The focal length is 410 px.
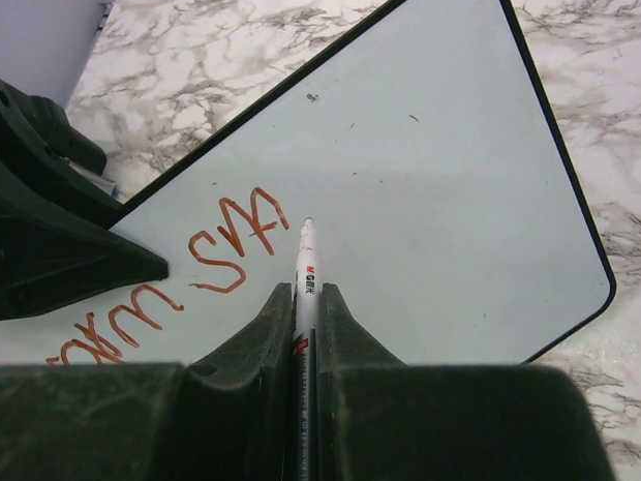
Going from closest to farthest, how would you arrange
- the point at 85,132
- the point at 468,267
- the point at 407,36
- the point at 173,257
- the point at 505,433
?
the point at 505,433, the point at 407,36, the point at 173,257, the point at 468,267, the point at 85,132

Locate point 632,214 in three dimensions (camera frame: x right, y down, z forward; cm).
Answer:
(29.2, -2.4, 37.0)

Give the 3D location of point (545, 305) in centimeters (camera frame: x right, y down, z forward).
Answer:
(18.2, 5.3, 32.3)

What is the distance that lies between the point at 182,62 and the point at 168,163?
18.0cm

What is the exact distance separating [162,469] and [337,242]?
0.778ft

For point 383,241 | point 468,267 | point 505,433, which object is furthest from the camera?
point 468,267

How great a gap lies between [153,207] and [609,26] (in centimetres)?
50.7

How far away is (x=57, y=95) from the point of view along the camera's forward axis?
0.733 meters

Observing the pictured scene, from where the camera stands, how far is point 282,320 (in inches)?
4.11

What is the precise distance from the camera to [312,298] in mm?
126

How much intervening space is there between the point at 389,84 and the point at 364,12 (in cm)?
39.1

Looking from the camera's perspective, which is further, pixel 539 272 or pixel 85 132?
pixel 85 132

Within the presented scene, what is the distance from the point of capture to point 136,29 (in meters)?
0.699

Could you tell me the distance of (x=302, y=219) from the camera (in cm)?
25.4

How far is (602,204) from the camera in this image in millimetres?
381

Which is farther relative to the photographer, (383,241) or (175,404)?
(383,241)

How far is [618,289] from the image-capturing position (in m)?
0.355

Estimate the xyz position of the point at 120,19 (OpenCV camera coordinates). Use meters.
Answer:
(-0.358, -0.396, 0.724)

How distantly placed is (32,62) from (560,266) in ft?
2.755

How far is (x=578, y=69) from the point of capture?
430mm

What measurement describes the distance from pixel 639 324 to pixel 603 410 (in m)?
0.081

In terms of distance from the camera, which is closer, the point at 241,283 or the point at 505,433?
the point at 505,433

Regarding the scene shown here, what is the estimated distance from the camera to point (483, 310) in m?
0.313
